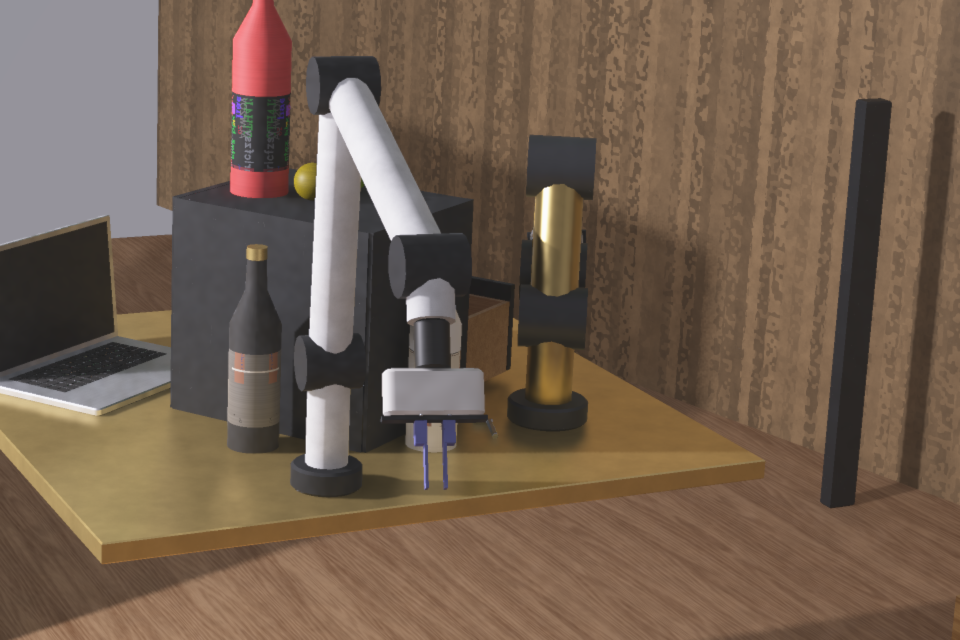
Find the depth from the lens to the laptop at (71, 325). 3.84 meters
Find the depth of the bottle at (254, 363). 3.40 meters
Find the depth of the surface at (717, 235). 6.49 meters
